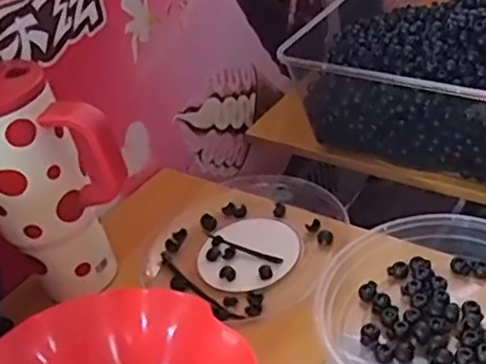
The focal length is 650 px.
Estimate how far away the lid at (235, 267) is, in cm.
64.6
